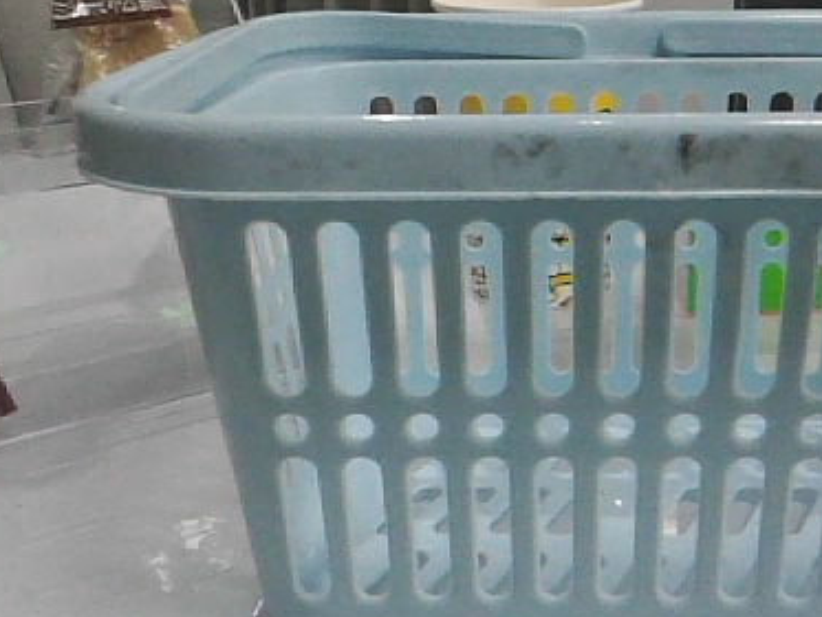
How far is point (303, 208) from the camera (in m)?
0.28
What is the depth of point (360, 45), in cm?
46.4
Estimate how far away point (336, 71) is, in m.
0.46
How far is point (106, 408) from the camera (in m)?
0.53
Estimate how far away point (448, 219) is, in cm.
28.6
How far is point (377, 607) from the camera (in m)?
0.34
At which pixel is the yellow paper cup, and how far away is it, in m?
(518, 1), 0.681 m
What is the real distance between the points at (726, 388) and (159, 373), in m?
0.36
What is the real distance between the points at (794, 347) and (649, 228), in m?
0.05
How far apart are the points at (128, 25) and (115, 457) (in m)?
0.24
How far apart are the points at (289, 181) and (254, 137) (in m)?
0.01
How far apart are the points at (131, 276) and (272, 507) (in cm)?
44.0
